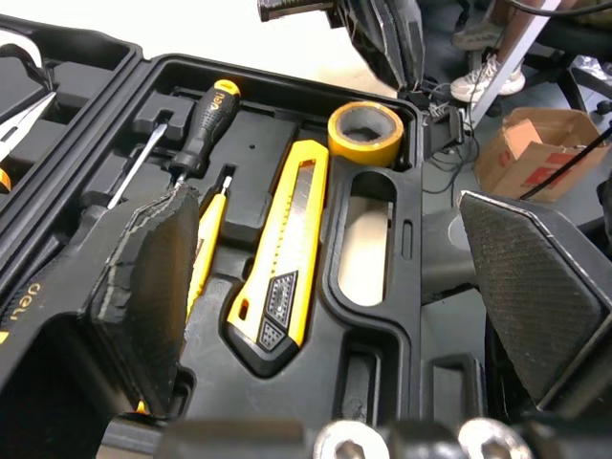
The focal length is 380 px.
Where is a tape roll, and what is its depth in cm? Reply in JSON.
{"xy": [364, 129], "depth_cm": 24.4}
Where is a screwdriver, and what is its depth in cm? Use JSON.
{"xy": [215, 110], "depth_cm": 23.6}
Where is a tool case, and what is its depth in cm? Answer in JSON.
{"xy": [356, 370], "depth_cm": 17.4}
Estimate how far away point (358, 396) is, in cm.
16.7
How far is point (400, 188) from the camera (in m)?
0.213
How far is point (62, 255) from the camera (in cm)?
18.0
